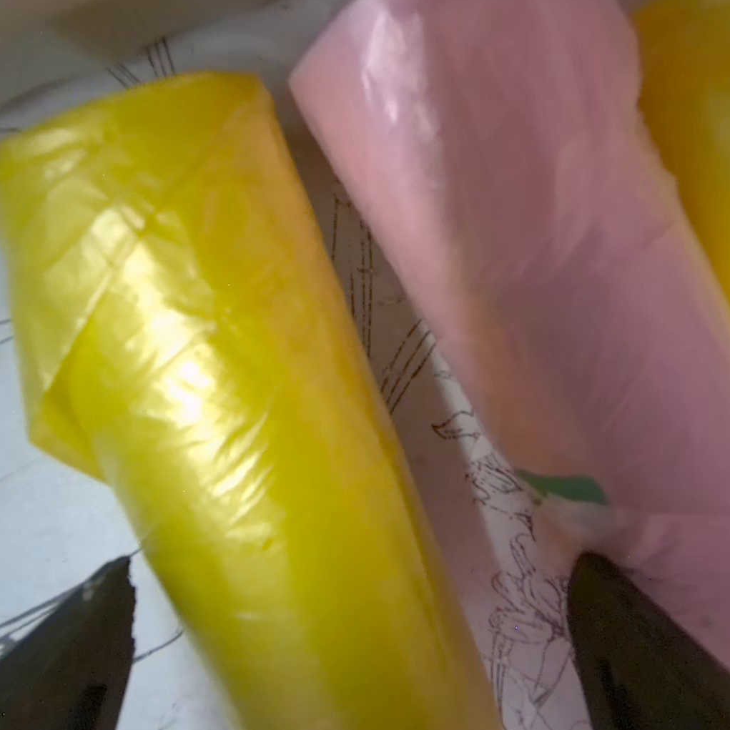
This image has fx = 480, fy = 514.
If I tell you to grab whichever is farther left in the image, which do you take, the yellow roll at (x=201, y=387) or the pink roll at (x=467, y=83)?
the yellow roll
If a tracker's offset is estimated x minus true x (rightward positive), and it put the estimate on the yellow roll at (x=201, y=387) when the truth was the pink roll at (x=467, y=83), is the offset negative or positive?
negative
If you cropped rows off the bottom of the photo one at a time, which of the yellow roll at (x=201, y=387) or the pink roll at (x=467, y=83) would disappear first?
the yellow roll
